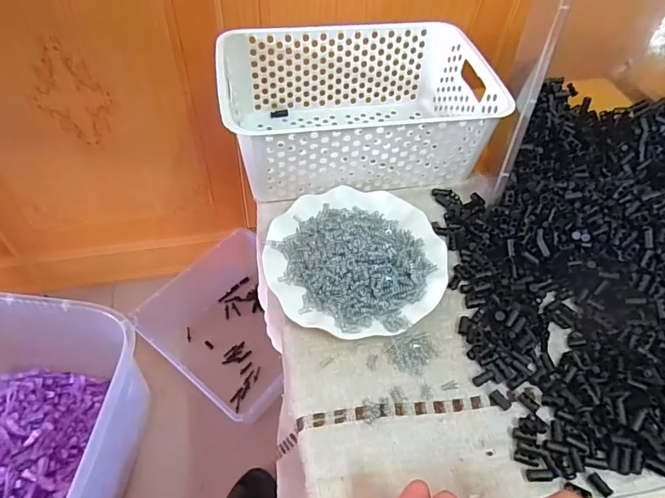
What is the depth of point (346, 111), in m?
0.50
